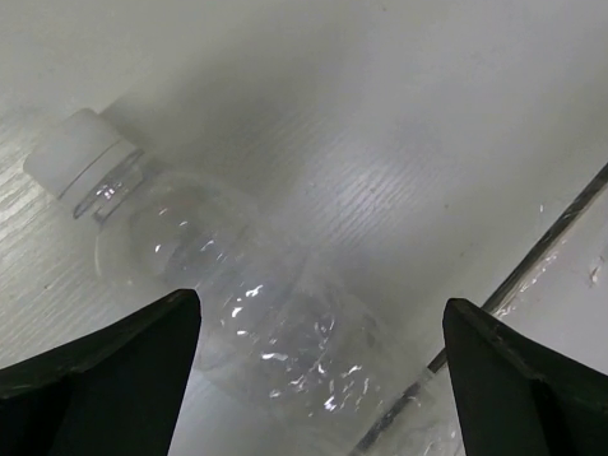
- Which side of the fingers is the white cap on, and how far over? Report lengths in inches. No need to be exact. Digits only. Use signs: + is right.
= -4
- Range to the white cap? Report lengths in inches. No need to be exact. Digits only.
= 7
